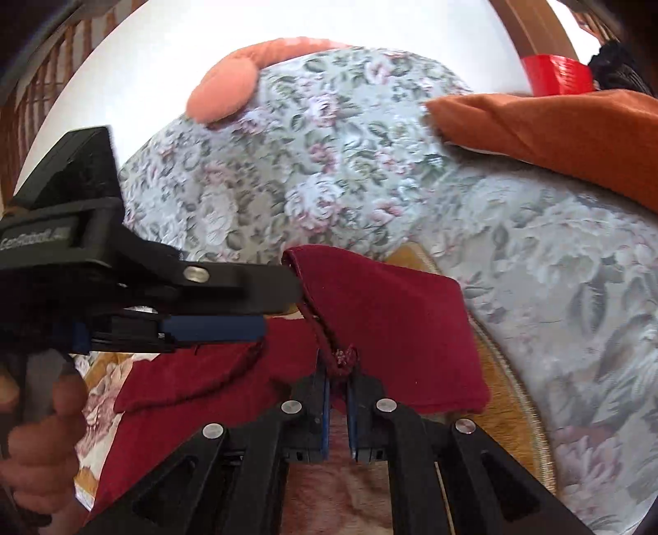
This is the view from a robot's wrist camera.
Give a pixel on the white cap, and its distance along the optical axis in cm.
not in frame
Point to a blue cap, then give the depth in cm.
no blue cap visible
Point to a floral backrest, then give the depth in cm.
[313, 157], 48.6 cm
